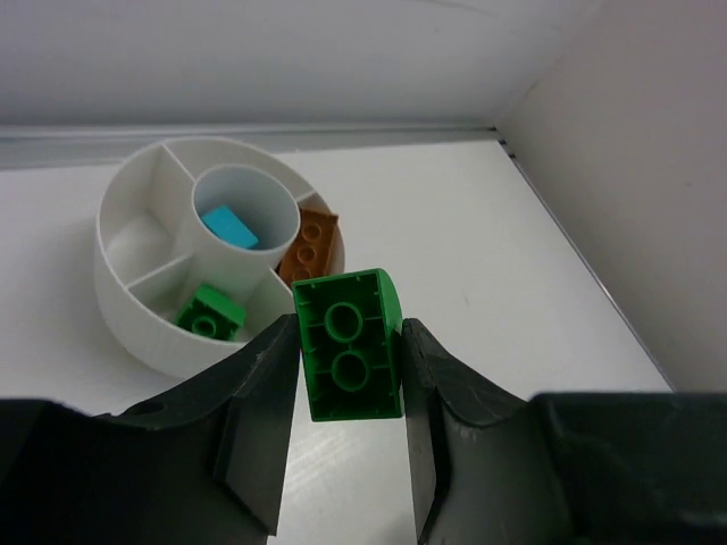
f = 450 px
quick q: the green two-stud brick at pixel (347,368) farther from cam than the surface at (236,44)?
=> no
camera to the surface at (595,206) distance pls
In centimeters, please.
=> 71.0cm
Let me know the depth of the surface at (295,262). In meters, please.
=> 0.305m
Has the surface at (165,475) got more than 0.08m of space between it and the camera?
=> no
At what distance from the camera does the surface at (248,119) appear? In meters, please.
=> 0.490m
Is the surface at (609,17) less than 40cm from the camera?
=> no
